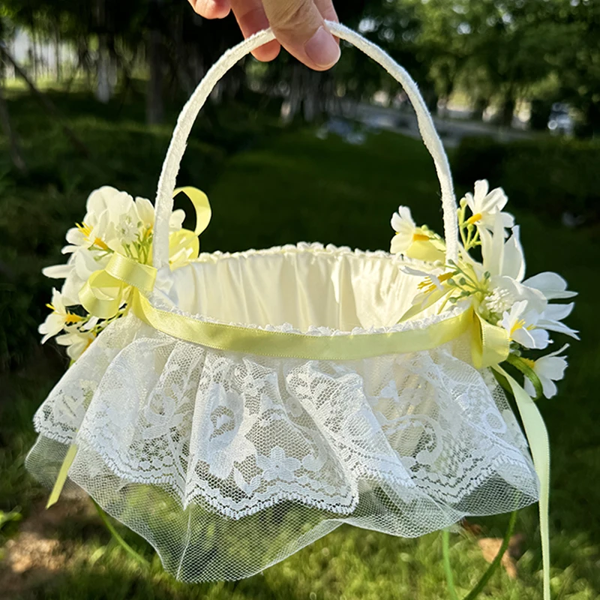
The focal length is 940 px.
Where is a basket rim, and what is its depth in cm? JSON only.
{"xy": [312, 329], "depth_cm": 36.9}
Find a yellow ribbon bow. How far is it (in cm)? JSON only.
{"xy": [137, 273], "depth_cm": 39.0}
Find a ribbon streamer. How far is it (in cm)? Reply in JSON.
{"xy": [62, 475], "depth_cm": 42.8}
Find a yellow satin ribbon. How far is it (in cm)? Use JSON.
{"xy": [299, 341], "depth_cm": 36.2}
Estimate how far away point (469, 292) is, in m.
0.397
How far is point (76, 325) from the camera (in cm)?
43.7
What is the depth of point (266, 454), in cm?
35.6
